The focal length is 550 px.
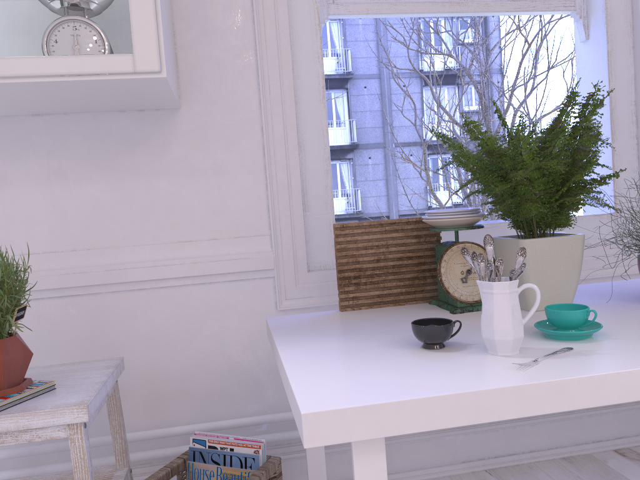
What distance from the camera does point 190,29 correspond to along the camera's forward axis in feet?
5.54

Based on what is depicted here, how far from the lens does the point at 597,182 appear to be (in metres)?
1.29

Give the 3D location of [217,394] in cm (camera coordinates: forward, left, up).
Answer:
(175, 32, -49)

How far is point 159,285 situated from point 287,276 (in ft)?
1.29

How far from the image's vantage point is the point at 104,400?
1.34 meters

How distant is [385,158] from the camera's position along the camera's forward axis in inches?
206

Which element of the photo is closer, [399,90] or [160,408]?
[160,408]

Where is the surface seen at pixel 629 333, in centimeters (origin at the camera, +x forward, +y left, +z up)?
(105, -58, -18)

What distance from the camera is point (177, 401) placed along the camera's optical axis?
5.67 ft

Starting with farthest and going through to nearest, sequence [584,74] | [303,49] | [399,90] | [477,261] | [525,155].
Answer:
1. [399,90]
2. [584,74]
3. [303,49]
4. [525,155]
5. [477,261]

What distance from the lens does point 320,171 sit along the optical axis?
181 cm

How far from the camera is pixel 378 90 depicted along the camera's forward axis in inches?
205

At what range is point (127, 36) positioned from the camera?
129 centimetres

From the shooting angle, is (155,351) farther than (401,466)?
No

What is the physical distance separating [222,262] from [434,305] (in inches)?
25.9

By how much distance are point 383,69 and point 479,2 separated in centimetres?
332

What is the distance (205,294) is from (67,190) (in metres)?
0.52

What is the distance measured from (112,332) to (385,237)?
0.88 meters

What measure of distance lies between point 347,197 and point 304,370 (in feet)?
14.1

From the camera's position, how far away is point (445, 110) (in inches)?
146

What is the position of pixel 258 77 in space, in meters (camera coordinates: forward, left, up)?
(1.73, 0.19, 0.51)

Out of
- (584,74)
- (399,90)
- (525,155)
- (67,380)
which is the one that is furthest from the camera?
(399,90)
